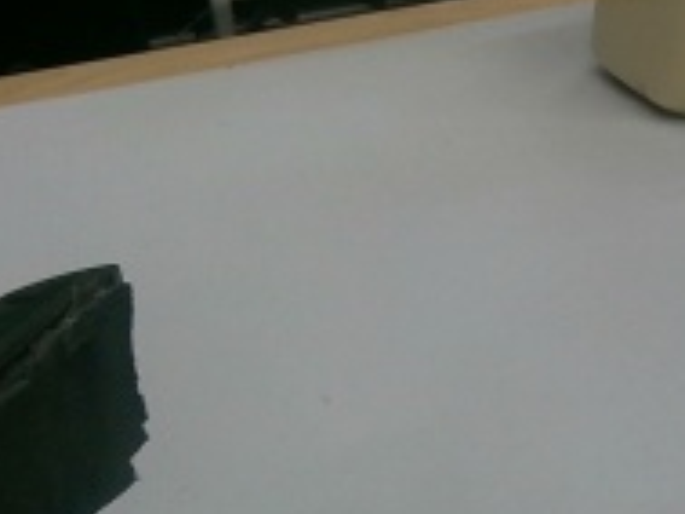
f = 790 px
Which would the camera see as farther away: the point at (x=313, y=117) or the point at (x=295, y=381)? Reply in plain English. I'd go with the point at (x=313, y=117).
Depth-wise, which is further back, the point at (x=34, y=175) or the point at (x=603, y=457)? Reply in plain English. That would be the point at (x=34, y=175).
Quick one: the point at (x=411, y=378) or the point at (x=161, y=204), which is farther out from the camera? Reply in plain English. The point at (x=161, y=204) is deeper.
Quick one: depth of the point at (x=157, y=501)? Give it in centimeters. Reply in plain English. Approximately 19.6 centimeters.
